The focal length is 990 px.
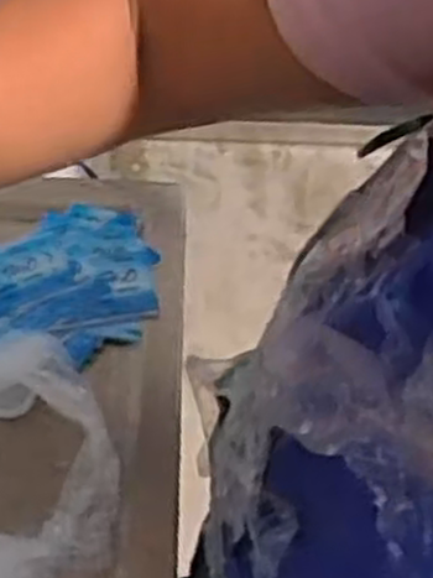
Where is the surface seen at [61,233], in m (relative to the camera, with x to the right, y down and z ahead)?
(-0.101, -0.036, 0.633)

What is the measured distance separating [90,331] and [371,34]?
0.310 metres

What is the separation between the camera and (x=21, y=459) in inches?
22.51

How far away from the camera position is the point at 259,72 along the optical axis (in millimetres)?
410

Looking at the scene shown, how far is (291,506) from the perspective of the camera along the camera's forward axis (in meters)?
0.390

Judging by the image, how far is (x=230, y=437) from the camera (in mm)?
455

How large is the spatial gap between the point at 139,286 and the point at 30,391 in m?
0.098

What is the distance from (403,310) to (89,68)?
0.592ft

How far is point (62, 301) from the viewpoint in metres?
0.609

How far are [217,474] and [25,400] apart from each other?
0.477 feet

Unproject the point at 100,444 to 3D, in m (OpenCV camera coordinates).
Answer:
(-0.065, 0.087, 0.558)

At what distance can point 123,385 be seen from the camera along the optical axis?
598mm

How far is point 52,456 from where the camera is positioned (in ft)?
1.893

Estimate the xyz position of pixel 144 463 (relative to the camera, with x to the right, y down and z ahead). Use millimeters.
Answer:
(-43, 101, 582)

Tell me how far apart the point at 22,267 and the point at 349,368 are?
353mm

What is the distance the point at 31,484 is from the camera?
567mm

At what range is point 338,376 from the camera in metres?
0.315

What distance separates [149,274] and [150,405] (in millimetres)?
84
